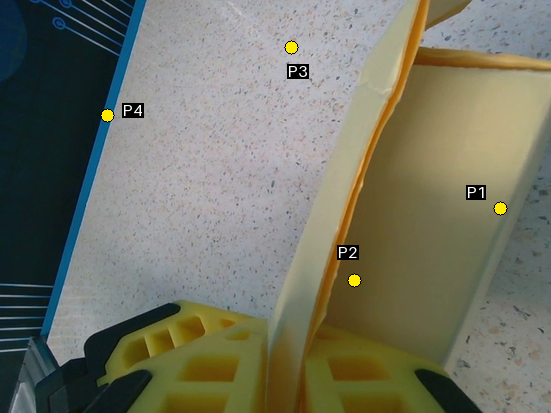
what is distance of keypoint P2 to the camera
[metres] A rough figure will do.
0.09 meters
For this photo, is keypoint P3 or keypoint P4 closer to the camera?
keypoint P3
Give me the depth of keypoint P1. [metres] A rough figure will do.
0.08 meters
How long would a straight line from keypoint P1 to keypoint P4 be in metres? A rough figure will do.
0.64 meters
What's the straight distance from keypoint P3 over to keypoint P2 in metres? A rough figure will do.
0.25 meters
